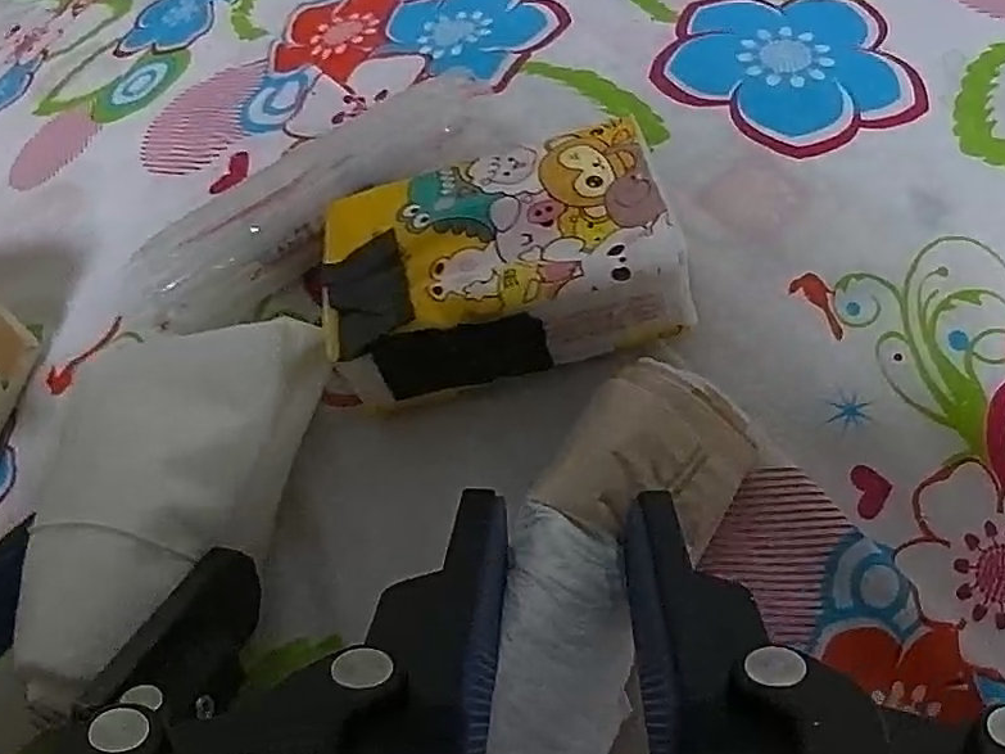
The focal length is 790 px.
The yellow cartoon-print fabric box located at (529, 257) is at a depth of 15.9 centimetres.
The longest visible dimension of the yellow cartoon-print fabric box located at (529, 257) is 7.4 centimetres.
